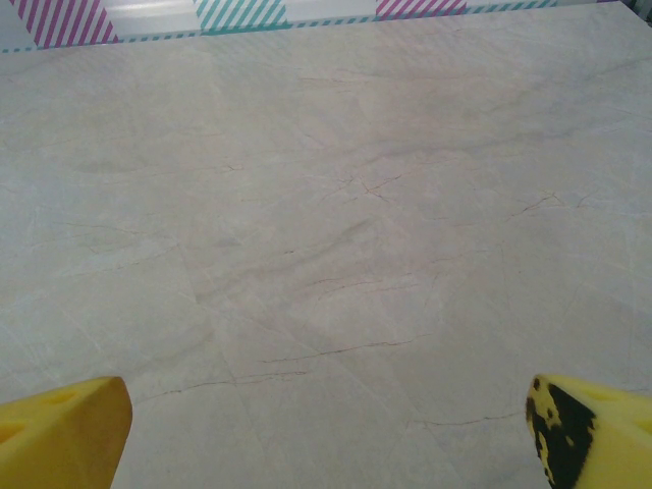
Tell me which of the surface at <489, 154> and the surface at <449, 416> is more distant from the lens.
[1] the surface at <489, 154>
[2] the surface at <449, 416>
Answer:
[1] the surface at <489, 154>
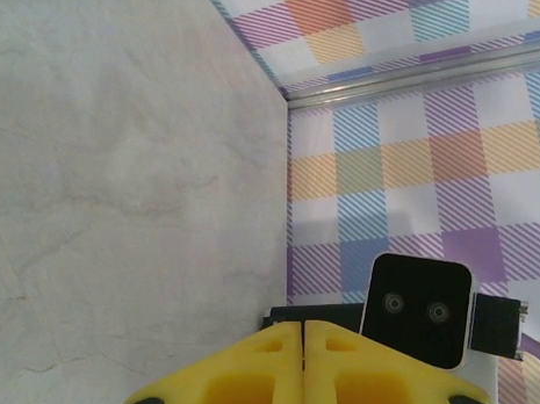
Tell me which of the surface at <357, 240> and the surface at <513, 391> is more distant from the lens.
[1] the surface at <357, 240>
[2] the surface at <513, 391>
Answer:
[1] the surface at <357, 240>
